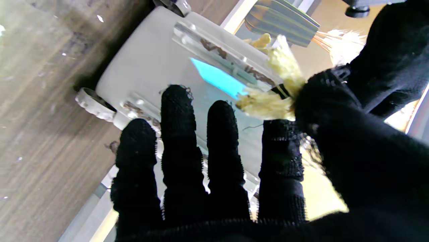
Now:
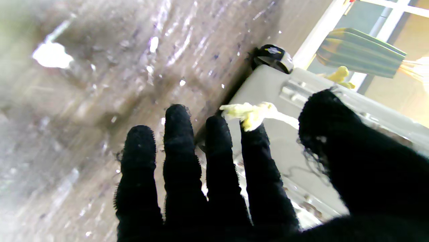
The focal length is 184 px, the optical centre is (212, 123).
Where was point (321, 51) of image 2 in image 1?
[249, 17]
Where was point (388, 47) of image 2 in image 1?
[306, 17]
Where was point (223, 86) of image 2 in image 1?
[101, 18]
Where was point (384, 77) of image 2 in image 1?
[300, 45]
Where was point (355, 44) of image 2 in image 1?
[279, 13]
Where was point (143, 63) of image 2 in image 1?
out of view
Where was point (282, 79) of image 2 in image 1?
[173, 19]
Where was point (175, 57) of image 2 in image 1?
out of view
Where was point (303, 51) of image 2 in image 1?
[233, 16]
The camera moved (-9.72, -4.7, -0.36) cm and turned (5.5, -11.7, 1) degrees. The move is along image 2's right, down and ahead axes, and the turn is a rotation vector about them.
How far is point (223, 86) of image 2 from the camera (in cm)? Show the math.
In image 1: (101, 18)
Lens distortion: small
Without the rotation = (101, 18) rotated by (-5.5, 11.7, -1) degrees = (149, 50)
Shift in x = 149 - 223 = -74 px
Pixels from centre = 149 - 212 = -63 px
Depth = (focal length · move right - pixels from centre · move ahead) / shift = (184 · (-9.72) - (-63) · (-0.36)) / (-74) = (-1788.48 - 22.68) / (-74) = -1811.16 / (-74) = 24.5 cm
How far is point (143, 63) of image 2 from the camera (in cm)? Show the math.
In image 1: out of view, so can't triangulate
Depth ≈ 12.3 cm
